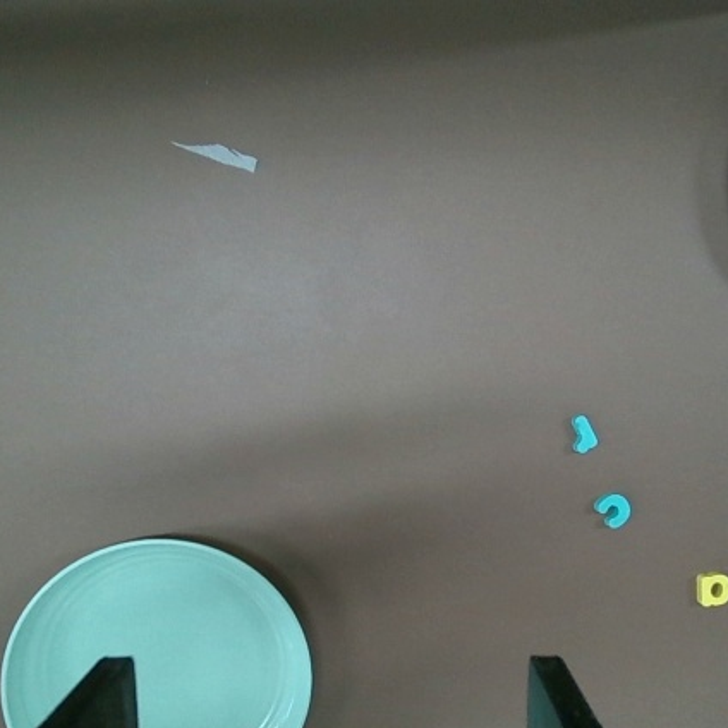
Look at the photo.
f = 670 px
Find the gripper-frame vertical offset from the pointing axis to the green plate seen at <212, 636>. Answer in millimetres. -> Move 113 mm down.
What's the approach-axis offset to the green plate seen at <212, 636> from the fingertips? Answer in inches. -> Close to 11.2 in.
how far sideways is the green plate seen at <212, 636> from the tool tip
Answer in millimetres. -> 104 mm left or so.
